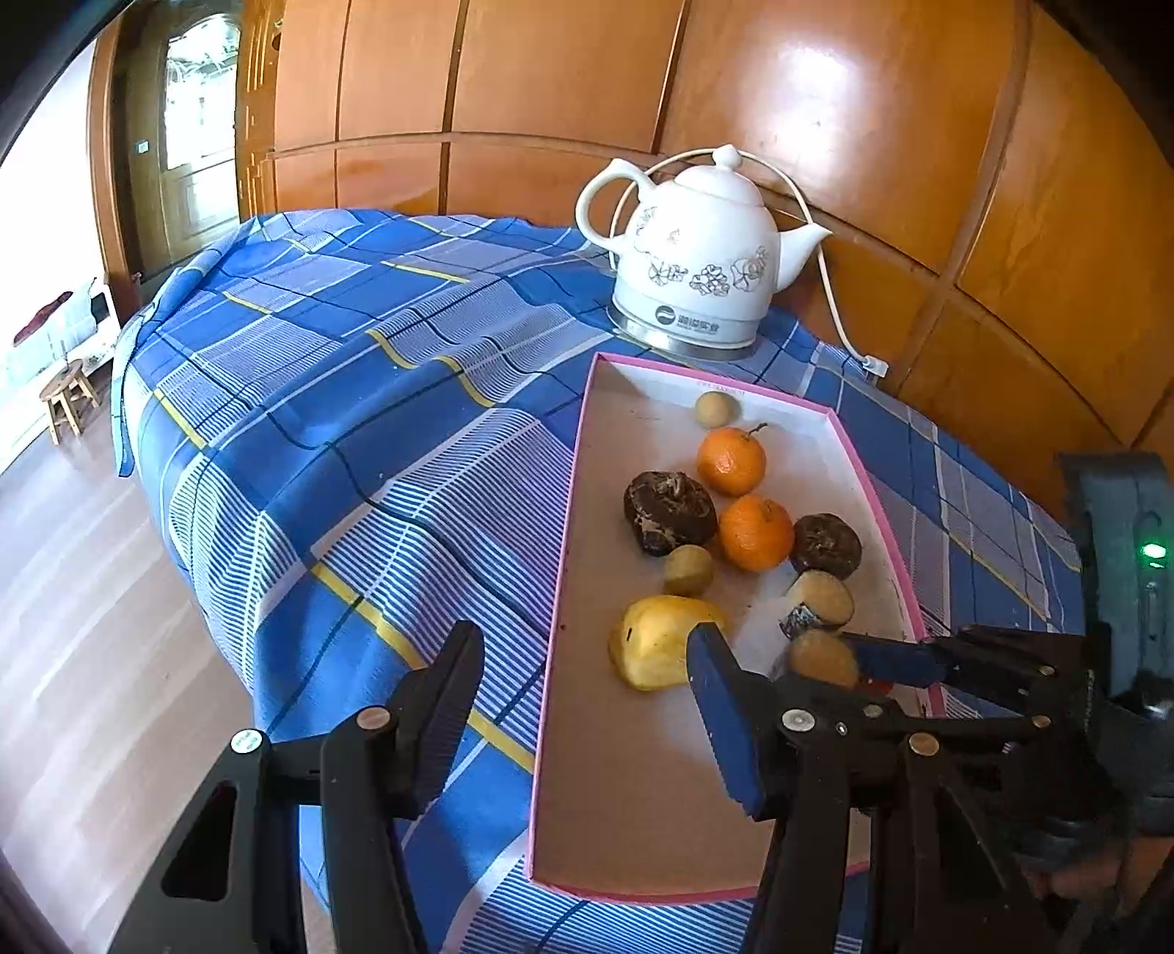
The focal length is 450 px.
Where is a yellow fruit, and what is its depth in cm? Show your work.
Position in the image: (646, 647)
Edges: (627, 683), (692, 599)
Apparent span = sqrt((692 - 627)^2 + (683 - 599)^2) = 106 px
Real span ≈ 4.2 cm
Distance from the camera = focal length * real span / apparent span = 450 * 4.2 / 106 = 17.8 cm
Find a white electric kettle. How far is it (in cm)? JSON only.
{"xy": [703, 253], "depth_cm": 31.5}
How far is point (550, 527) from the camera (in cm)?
22.5
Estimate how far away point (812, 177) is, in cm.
36.0
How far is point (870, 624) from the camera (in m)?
0.212
